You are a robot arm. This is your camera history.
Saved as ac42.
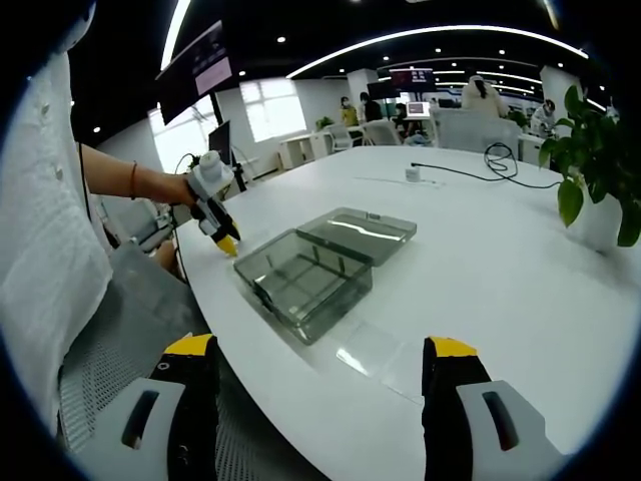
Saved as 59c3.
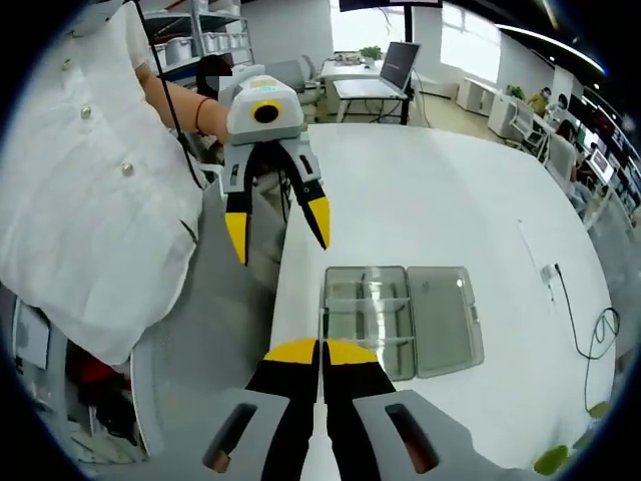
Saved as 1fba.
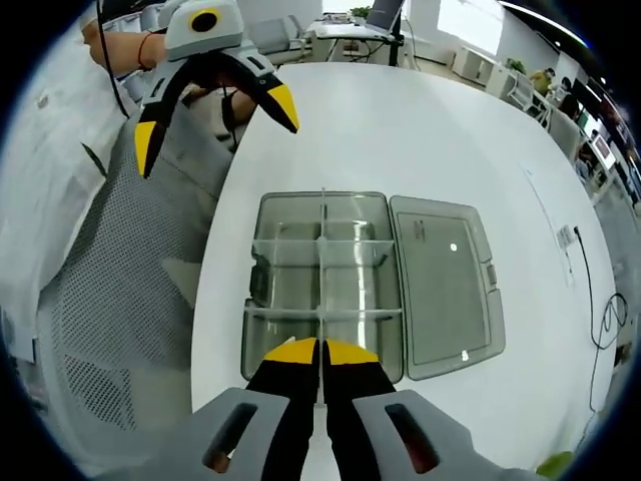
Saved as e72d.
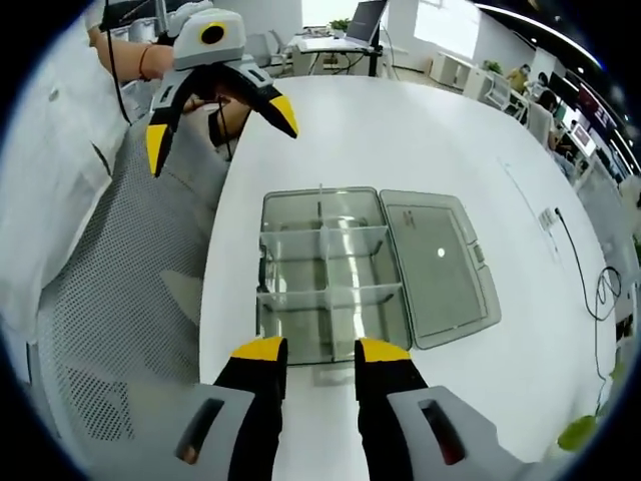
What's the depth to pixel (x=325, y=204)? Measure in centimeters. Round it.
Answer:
Around 23 cm
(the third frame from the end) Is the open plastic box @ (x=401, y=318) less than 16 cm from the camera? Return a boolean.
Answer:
False
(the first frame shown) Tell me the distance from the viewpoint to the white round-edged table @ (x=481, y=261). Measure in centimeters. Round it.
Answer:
Around 24 cm
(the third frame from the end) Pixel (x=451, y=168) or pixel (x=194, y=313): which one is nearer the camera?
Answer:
Pixel (x=194, y=313)
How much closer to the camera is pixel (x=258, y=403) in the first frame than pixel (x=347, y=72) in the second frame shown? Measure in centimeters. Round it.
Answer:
150 cm
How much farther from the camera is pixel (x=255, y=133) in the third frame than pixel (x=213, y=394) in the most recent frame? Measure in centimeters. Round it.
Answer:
27 cm
